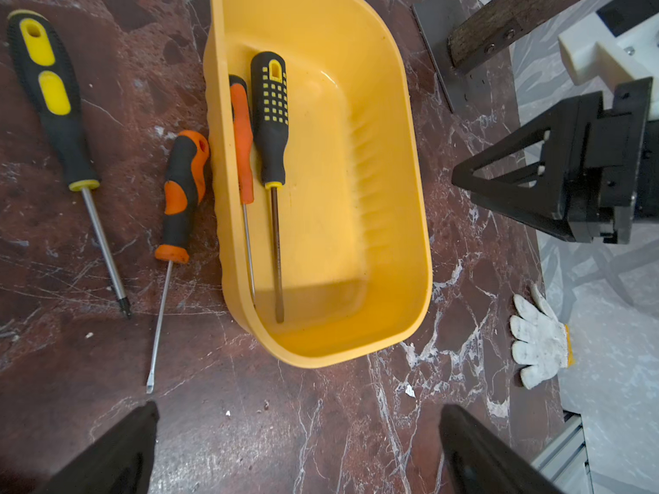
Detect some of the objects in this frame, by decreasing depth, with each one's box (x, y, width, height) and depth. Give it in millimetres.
- white glove: [510, 282, 59, 107], 464 mm
- yellow plastic bin: [204, 0, 228, 367], 272 mm
- screwdriver: [251, 51, 38, 272], 211 mm
- screwdriver: [229, 75, 26, 228], 201 mm
- screwdriver: [146, 130, 64, 264], 177 mm
- screwdriver: [7, 9, 124, 308], 145 mm

